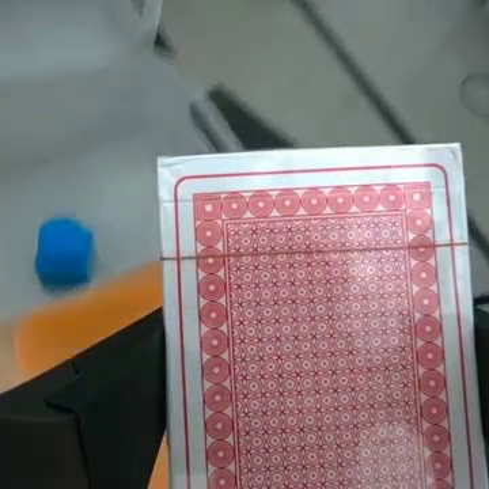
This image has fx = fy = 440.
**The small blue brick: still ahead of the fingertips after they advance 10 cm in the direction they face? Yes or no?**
yes

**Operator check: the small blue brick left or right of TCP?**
left

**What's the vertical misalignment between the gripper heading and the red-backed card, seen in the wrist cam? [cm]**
1.5 up

